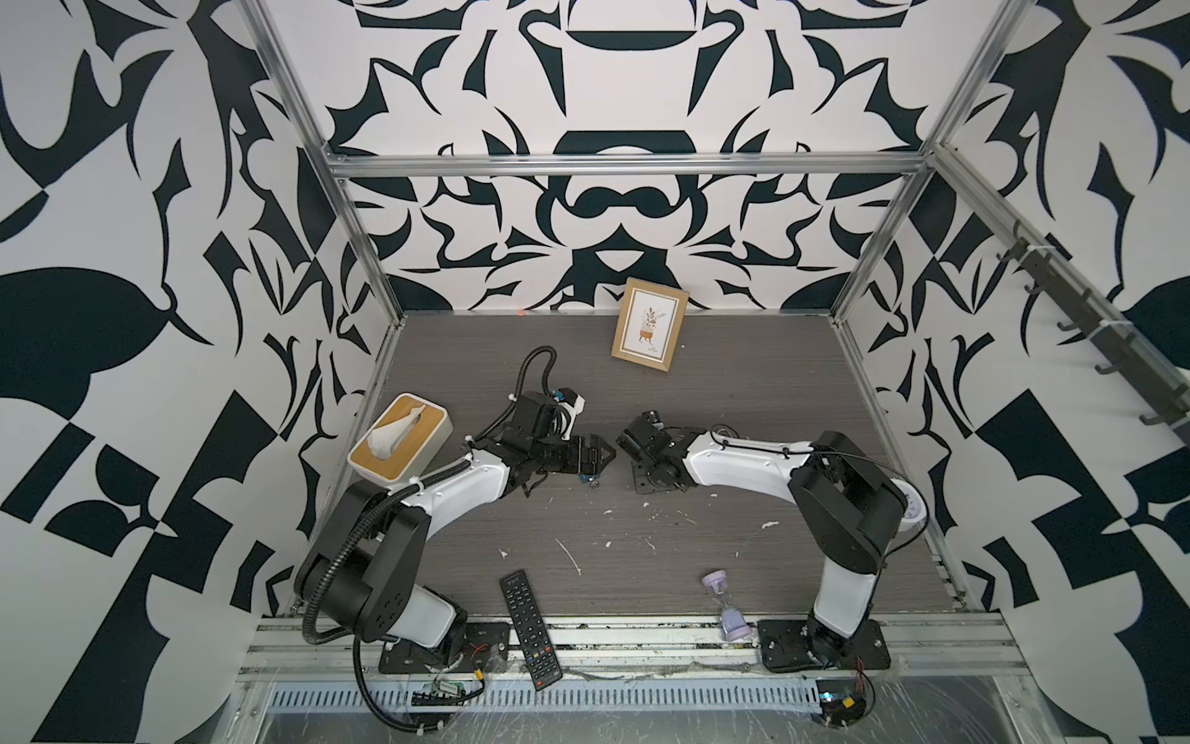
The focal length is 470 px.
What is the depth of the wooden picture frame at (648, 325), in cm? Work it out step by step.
True size ≈ 19.4 cm
Opposite edges: (638, 365), (658, 285)
Size in pixels = √((658 − 638)² + (365 − 285)²) = 82 px
Distance = focal length × true size / size in pixels = 470 × 19.4 / 82 = 111.2 cm
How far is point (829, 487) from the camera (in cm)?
49.4
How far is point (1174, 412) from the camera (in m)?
0.516
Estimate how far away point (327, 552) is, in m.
0.454
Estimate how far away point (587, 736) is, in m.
0.688
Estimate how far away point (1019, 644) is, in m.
0.766
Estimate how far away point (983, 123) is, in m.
0.830
